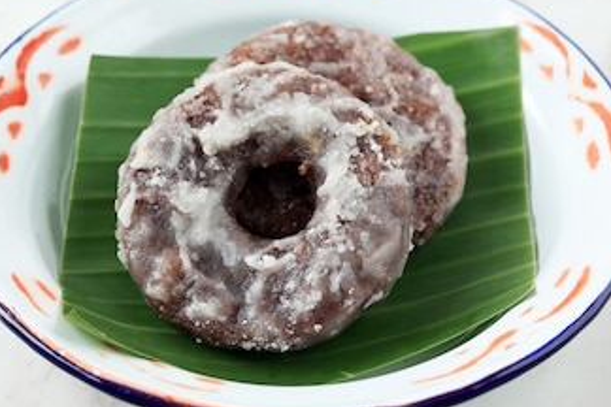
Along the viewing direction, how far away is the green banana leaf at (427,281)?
It's 0.59m away.
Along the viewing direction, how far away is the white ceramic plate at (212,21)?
It's 0.66m away.
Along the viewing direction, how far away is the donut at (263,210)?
It's 0.59m away.
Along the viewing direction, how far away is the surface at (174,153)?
It's 0.58m away.
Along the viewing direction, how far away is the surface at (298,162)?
It's 0.58m away.
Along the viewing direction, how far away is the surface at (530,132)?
It's 0.62m away.
